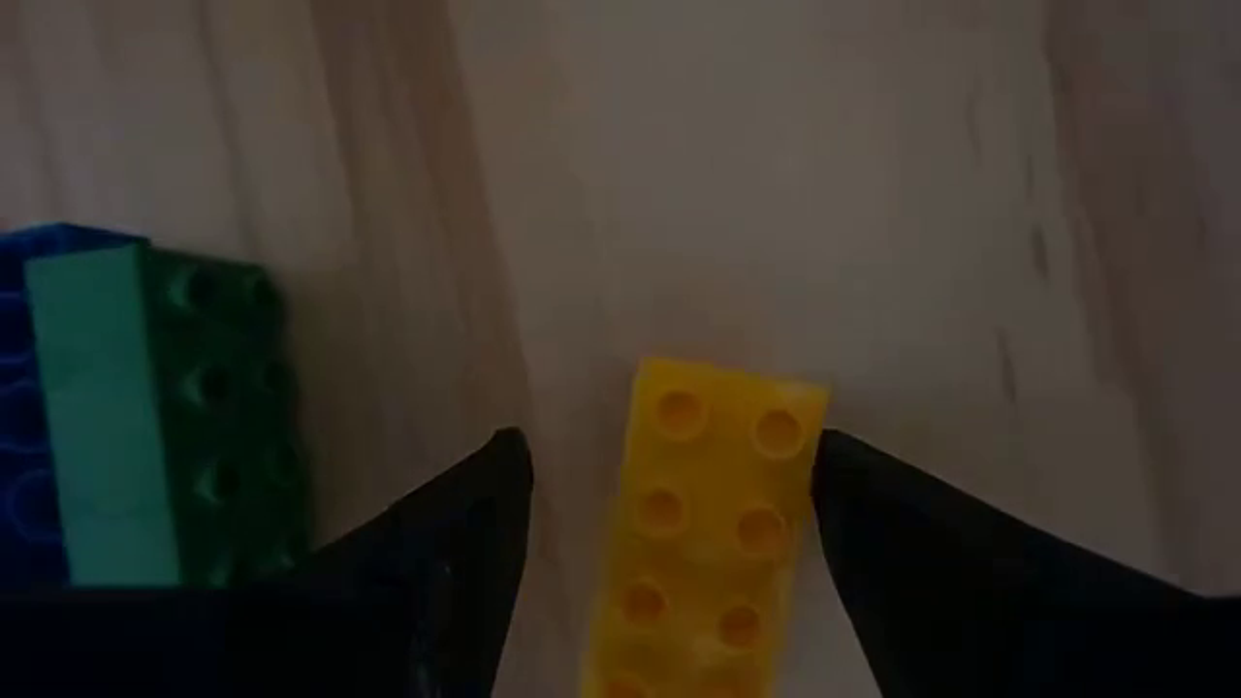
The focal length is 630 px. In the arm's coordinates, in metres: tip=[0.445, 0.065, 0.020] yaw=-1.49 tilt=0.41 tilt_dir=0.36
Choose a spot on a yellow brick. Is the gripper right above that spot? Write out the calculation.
Yellow brick: at (708, 524)
Going straight down, the gripper lands at: (682, 463)
Error right in the image ~ 0.004 m
Error up in the image ~ -0.009 m
Image right, in the arm's axes = (cos(yaw), sin(yaw)) = (cos(-1.49), sin(-1.49)) = (0.081, -0.997)
Image up, in the arm's axes = (-sin(yaw), cos(yaw)) = (0.997, 0.081)
Move = error right * image right + error up * image up = 0.004 * (0.081, -0.997) + (-0.009) * (0.997, 0.081) = (-0.009, -0.005) m
Goal = tip + move = (0.445, 0.065) + (-0.009, -0.005) = (0.436, 0.060) m
Length of the move = sqrt((-0.009)**2 + (-0.005)**2) = 0.010 m
Lined up (within 0.02 m)? 0.010 < 0.02, so yes
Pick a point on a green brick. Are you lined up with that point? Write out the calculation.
Green brick: at (185, 427)
Going straight down, the gripper lands at: (682, 463)
Error right in the image ~ -0.084 m
Error up in the image ~ 0.007 m
Image right, in the arm's axes = (cos(yaw), sin(yaw)) = (cos(-1.49), sin(-1.49)) = (0.081, -0.997)
Image up, in the arm's axes = (-sin(yaw), cos(yaw)) = (0.997, 0.081)
Move = error right * image right + error up * image up = -0.084 * (0.081, -0.997) + 0.007 * (0.997, 0.081) = (0.000, 0.084) m
Goal = tip + move = (0.445, 0.065) + (0.000, 0.084) = (0.445, 0.149) m
Length of the move = sqrt(0.000**2 + 0.084**2) = 0.084 m
Lined up (within 0.02 m)? 0.084 >= 0.02, so no
